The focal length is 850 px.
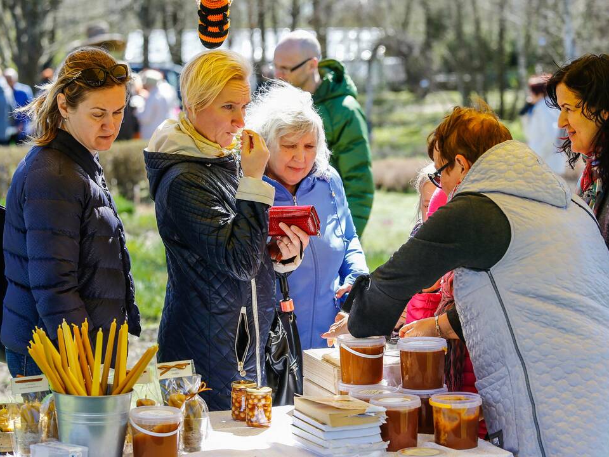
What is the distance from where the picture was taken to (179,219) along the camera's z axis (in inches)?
91.8

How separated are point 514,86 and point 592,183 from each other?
1354 cm

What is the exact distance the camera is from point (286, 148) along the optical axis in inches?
116

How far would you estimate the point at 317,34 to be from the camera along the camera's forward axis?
547 inches

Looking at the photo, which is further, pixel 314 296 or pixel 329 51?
pixel 329 51

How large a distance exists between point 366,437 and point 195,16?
14.8m

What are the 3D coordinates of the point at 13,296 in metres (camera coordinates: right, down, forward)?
(-0.83, 0.19, 2.44)

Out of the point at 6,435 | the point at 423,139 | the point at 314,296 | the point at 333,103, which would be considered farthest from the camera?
the point at 423,139

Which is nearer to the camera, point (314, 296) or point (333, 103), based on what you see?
point (314, 296)

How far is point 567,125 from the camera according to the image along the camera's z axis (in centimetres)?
252

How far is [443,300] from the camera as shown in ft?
7.77

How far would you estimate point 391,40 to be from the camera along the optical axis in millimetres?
14858

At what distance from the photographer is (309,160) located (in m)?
2.98

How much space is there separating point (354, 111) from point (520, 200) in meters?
2.33

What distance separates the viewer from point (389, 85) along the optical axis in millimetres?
16068

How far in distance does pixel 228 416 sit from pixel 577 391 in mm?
896

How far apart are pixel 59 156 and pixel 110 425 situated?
35.3 inches

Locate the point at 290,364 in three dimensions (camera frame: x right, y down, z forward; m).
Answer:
(-0.05, 0.46, 2.88)

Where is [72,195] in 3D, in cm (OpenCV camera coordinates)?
(-64, -9, 237)

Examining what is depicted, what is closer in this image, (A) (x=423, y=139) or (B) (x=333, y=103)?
(B) (x=333, y=103)

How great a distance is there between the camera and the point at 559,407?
193cm

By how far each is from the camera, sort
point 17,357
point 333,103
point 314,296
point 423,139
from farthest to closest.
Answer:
point 423,139
point 333,103
point 314,296
point 17,357

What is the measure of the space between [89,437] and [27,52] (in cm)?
1439
